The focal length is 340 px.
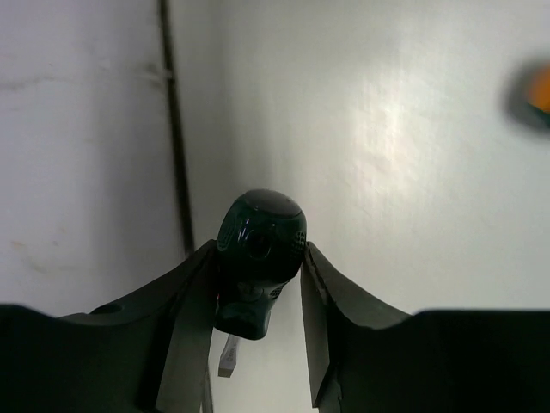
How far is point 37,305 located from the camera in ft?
0.65

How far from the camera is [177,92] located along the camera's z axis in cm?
16.4

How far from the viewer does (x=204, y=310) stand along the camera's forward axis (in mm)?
109

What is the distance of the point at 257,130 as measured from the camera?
0.551 ft

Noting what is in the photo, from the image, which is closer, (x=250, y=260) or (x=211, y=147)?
(x=250, y=260)

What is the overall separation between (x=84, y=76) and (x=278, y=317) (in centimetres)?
16.2

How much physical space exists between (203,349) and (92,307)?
12.4 cm

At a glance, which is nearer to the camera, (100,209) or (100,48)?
(100,48)

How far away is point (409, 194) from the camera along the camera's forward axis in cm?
17.3

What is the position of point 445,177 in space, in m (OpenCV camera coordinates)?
(0.087, -0.017, 0.170)

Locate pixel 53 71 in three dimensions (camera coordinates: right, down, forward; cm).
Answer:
(-10.8, -6.8, 16.2)

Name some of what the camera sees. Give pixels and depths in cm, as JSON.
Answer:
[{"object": "stubby green screwdriver", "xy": [259, 269], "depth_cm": 12.2}]

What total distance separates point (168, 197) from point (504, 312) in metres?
0.17

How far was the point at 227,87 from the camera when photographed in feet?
0.53

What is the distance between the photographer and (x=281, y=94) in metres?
0.16

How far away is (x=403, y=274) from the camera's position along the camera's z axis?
0.609 feet

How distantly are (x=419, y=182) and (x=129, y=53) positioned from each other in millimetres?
156

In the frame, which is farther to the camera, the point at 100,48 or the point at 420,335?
the point at 100,48
